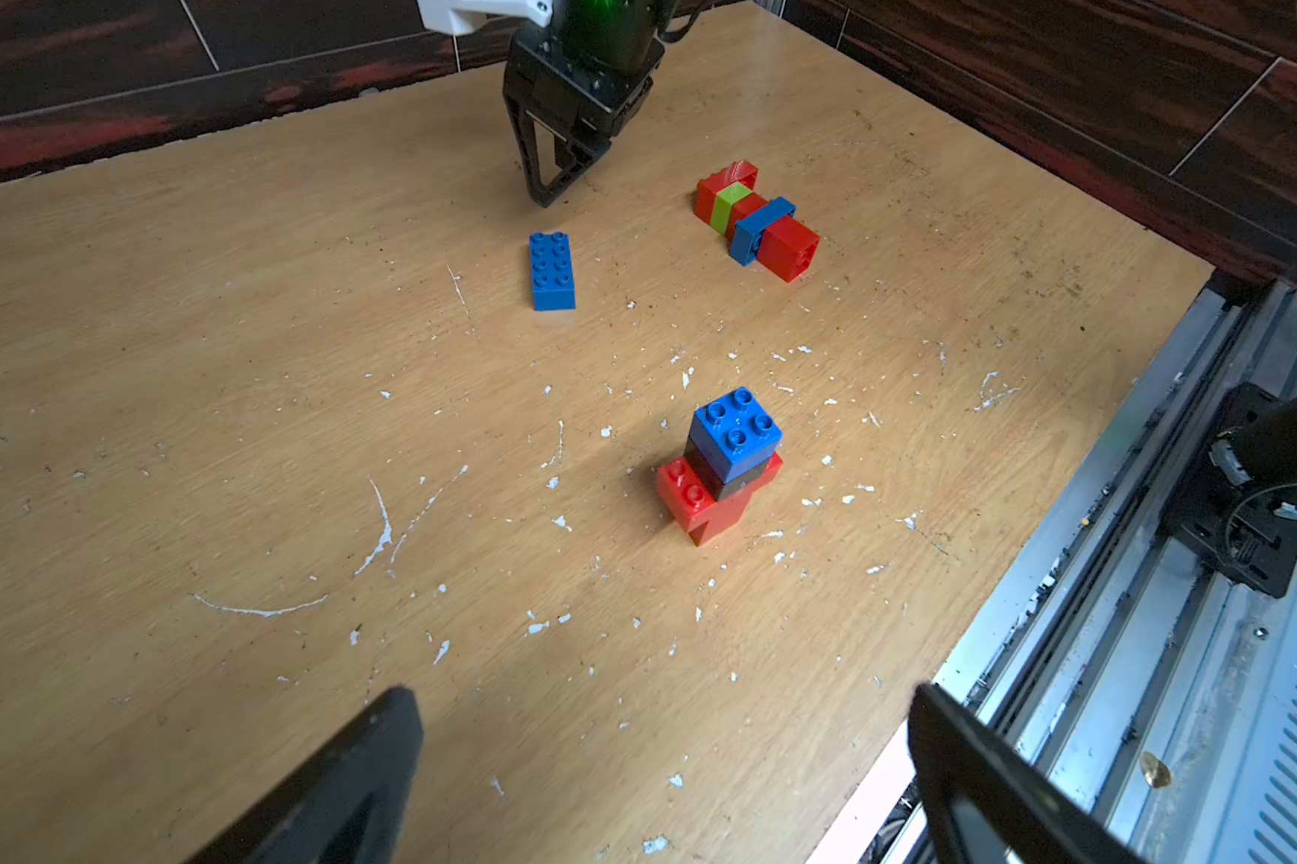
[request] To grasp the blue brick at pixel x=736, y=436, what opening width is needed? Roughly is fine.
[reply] About 4cm.
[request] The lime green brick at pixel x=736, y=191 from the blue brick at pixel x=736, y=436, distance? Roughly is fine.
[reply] It's about 30cm.
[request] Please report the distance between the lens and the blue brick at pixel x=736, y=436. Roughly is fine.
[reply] The blue brick at pixel x=736, y=436 sits about 23cm away.
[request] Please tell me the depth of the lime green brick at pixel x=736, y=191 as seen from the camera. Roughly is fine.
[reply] That's 45cm.
